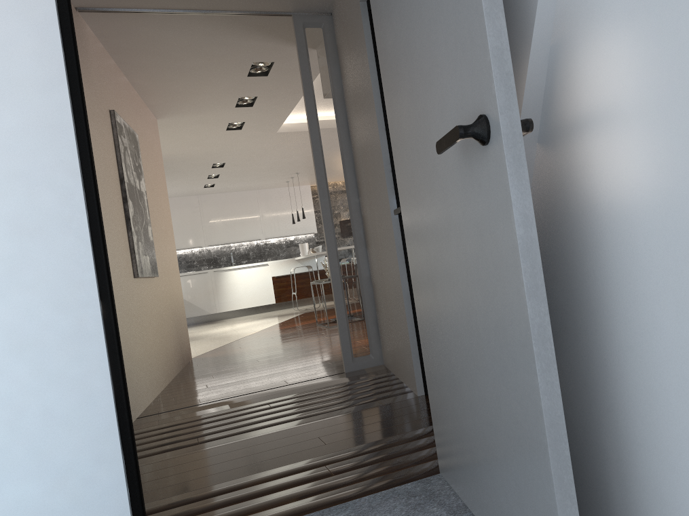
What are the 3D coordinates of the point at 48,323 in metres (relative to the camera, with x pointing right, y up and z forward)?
(-0.76, -0.17, 1.65)

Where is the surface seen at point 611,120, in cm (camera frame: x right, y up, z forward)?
(47, 24, 100)

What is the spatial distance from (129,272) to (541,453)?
3575 millimetres

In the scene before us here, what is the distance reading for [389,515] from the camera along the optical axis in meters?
1.74

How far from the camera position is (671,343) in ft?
3.04

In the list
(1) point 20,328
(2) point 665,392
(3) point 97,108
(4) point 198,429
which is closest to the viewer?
(2) point 665,392

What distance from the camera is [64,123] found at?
66.2 inches

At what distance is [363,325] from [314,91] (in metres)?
1.67

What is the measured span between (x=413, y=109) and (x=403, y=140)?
0.17 m

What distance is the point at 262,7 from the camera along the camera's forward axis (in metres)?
4.02

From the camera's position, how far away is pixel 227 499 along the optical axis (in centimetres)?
212

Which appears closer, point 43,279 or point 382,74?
point 43,279

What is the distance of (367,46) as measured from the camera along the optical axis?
3.13 meters

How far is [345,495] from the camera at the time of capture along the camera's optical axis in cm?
195

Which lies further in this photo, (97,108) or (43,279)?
(97,108)

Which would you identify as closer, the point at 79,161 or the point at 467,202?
the point at 467,202

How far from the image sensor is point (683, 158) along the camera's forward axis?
32.9 inches

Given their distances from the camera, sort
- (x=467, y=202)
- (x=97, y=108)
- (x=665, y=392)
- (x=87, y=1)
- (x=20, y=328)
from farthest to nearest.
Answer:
1. (x=97, y=108)
2. (x=87, y=1)
3. (x=20, y=328)
4. (x=467, y=202)
5. (x=665, y=392)

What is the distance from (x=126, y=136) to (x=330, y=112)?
1540 mm

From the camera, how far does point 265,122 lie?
23.2 feet

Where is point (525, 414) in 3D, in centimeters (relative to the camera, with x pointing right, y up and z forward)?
(35, -31, 114)

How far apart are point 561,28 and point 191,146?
7195 millimetres

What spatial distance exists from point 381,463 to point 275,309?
10.1m
